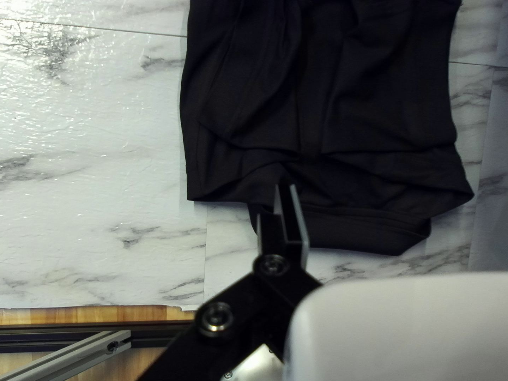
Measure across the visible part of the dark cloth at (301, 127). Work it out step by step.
Real span ≈ 27.7 cm
Edge pixels: (182, 127), (454, 127)
Apparent span = 454 - 182 = 272 px
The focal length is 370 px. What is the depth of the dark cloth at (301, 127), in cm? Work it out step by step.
Distance = focal length × real span / apparent span = 370 × 27.7 / 272 = 37.7 cm
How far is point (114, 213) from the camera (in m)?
0.37
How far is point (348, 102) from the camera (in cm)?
37.0
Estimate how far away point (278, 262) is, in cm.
10.6
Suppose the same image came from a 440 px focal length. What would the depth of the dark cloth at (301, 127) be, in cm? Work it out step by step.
Distance = focal length × real span / apparent span = 440 × 27.7 / 272 = 44.8 cm
